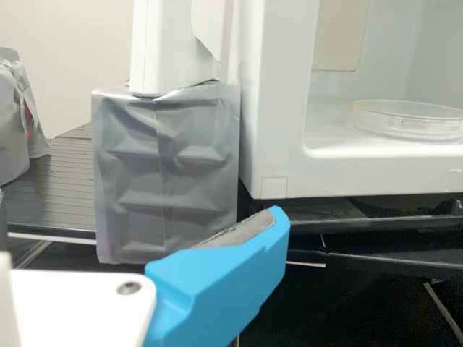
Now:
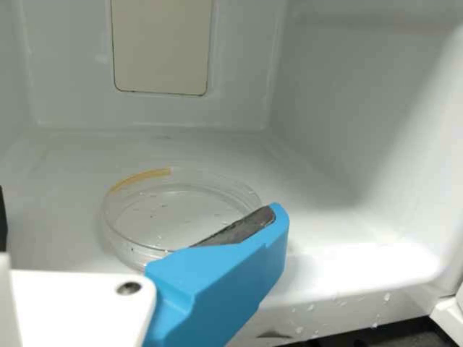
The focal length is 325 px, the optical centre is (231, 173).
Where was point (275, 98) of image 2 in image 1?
[412, 71]
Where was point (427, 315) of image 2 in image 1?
out of view
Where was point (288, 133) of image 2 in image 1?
[428, 94]
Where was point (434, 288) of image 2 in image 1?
out of view
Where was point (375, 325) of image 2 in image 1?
out of view
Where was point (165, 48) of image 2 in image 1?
[331, 36]
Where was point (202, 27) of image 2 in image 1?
[359, 19]
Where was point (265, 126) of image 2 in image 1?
[401, 95]
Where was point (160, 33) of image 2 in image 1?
[329, 25]
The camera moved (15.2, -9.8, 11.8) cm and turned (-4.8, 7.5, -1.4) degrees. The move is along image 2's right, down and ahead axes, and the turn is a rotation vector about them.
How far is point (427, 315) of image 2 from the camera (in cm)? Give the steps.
Same point in image 1: out of view, so can't triangulate
Estimated depth ~ 20.7 cm
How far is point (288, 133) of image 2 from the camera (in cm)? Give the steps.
Same point in image 1: (428, 94)
Lens distortion: small
With the camera's turn undone = (428, 94) rotated by (4.8, -7.5, 1.4) degrees = (379, 75)
Parallax in x = 379 - 288 = 91 px
Pixels from centre = 379 - 231 = 148 px
Depth = (focal length * move right - pixels from centre * move ahead) / parallax = (325 * 15.2 - 148 * 11.8) / 91 = (4940 - 1746.4) / 91 = 3193.6 / 91 = 35.1 cm
